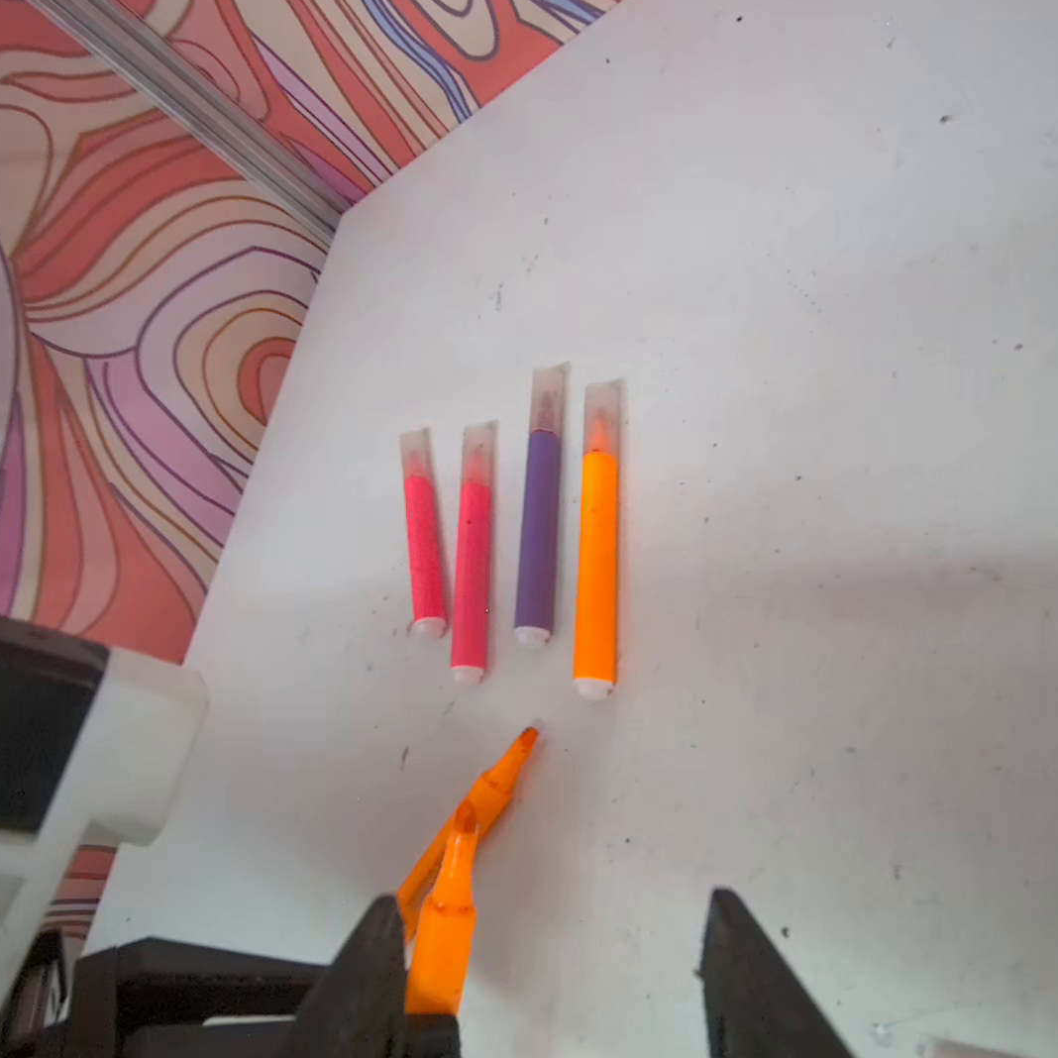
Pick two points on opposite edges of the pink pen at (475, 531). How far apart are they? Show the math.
Actual size ≈ 13.2 cm
Edge pixels: (467, 683), (481, 424)
Apparent size = √((481 − 467)² + (683 − 424)²) = 259 px
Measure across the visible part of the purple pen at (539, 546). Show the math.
Actual size ≈ 13.5 cm
Edge pixels: (532, 646), (552, 368)
Apparent size = √((552 − 532)² + (646 − 368)²) = 279 px
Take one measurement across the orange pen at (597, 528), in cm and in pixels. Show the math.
Actual size ≈ 13.9 cm
Edge pixels: (594, 700), (600, 384)
Apparent size = √((600 − 594)² + (700 − 384)²) = 316 px
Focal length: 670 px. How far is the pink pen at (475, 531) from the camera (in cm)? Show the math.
Depth = focal length × actual size ÷ apparent size = 670 × 13.2 ÷ 259 = 34.1 cm
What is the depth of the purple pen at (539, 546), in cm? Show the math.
Depth = focal length × actual size ÷ apparent size = 670 × 13.5 ÷ 279 = 32.4 cm
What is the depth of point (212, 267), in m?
0.648
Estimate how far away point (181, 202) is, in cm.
63.0
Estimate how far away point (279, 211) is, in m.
0.698
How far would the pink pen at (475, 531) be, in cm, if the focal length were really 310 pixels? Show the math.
Depth = focal length × actual size ÷ apparent size = 310 × 13.2 ÷ 259 = 15.8 cm
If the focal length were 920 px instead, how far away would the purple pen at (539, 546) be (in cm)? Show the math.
Depth = focal length × actual size ÷ apparent size = 920 × 13.5 ÷ 279 = 44.5 cm
